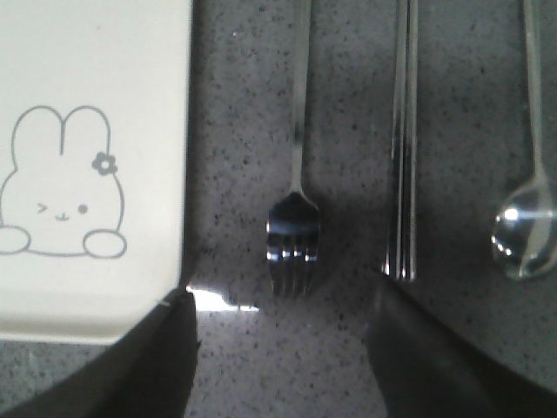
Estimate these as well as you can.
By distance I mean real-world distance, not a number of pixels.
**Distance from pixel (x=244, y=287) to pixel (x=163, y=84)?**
0.106 m

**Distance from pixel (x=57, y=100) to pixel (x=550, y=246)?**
0.245 m

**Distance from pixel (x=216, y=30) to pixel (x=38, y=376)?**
0.188 m

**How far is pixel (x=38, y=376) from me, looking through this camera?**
0.207 m

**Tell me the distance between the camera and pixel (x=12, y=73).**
0.210 m

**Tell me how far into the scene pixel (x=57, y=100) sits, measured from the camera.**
0.209 m

